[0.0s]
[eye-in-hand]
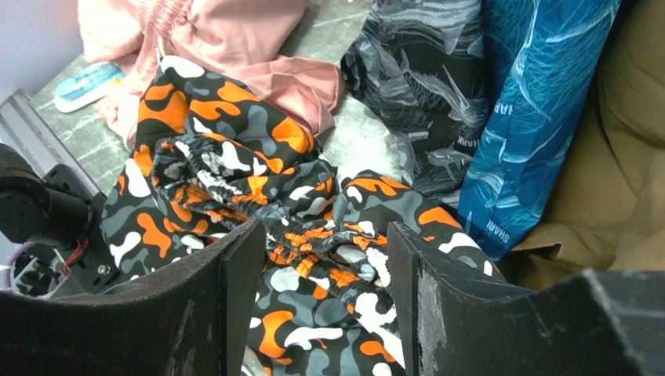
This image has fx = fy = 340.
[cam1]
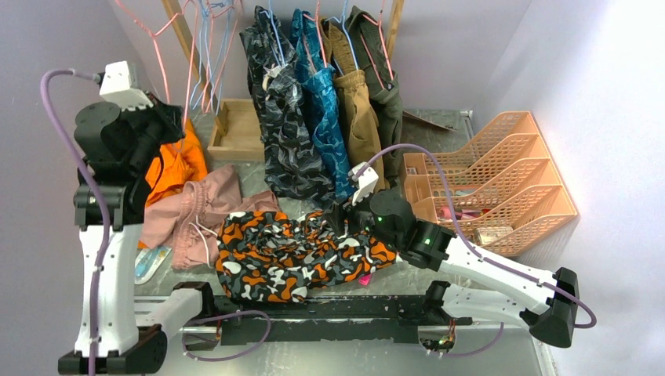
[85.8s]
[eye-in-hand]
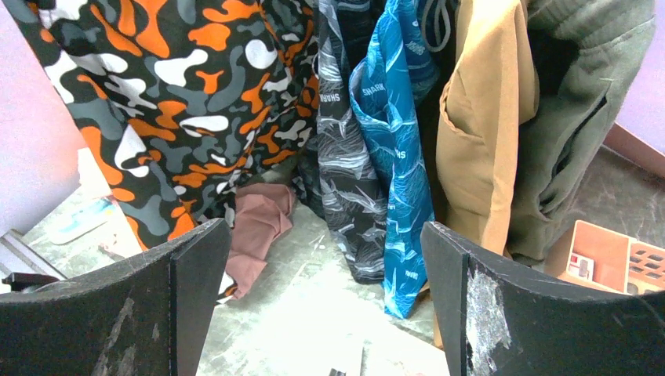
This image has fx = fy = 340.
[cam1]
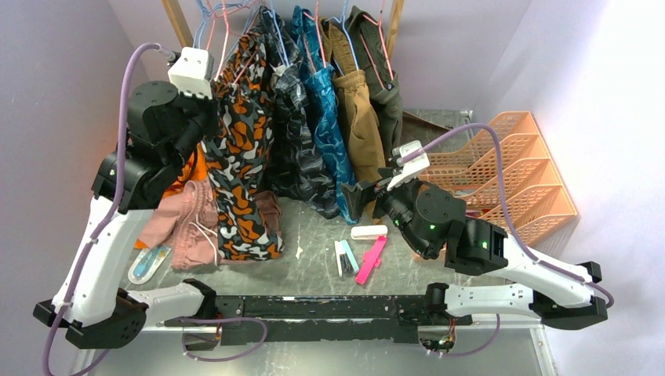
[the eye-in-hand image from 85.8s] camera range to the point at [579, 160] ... 10.3 inches
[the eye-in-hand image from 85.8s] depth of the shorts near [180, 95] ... 13.9 inches
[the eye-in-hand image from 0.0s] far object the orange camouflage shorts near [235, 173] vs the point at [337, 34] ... The point at [337, 34]
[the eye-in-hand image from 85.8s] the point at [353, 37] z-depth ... 13.2 inches
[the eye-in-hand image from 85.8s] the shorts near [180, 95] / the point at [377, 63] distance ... 8.1 inches
